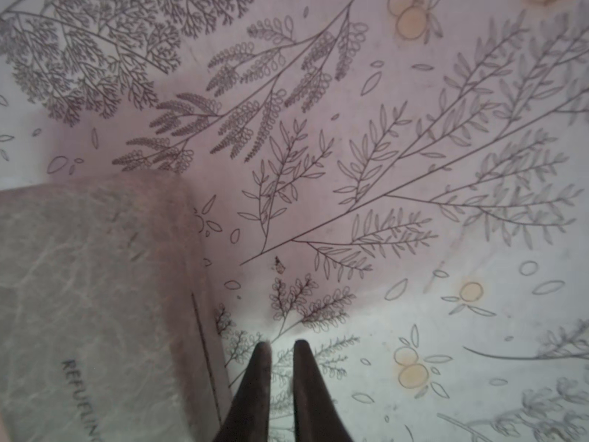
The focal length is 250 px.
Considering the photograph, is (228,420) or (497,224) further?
(497,224)

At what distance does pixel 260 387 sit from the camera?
7.2 centimetres

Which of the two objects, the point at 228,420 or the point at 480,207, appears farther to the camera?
the point at 480,207

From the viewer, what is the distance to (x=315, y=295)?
106 millimetres

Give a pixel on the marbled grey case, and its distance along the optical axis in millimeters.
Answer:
[64, 286], 72 millimeters

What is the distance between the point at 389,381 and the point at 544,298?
0.229ft

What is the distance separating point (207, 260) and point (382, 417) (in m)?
0.104

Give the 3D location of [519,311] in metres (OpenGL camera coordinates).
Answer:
(0.092, -0.034, -0.107)

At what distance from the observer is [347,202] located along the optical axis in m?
0.098

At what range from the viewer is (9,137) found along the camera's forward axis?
0.089 m

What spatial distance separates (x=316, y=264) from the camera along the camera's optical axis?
0.338 feet

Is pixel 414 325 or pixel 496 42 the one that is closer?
pixel 496 42

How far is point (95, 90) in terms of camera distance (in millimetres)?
88

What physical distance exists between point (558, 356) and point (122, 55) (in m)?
0.207

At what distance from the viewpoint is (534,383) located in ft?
0.371

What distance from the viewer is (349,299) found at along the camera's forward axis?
0.106 metres

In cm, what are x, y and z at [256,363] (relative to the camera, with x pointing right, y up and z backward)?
(-1.3, -4.3, -8.0)

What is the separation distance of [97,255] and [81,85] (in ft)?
0.203
